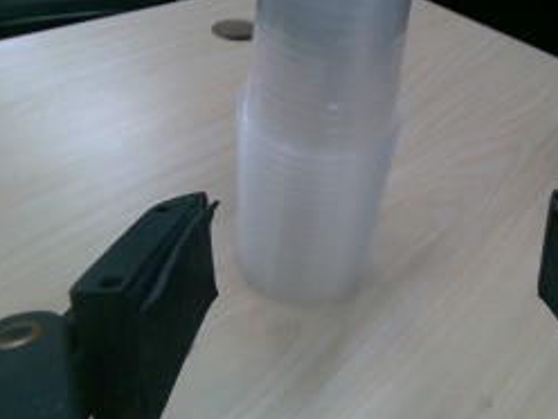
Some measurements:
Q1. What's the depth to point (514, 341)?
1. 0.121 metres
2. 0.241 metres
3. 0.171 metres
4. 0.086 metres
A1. 2

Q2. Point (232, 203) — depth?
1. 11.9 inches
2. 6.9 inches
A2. 1

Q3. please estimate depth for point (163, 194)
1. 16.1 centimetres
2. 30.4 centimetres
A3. 2

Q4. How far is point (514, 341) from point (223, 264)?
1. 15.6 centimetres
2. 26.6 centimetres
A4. 1

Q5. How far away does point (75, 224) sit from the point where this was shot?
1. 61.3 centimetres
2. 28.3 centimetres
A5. 2

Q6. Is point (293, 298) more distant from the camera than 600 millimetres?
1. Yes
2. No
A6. 2

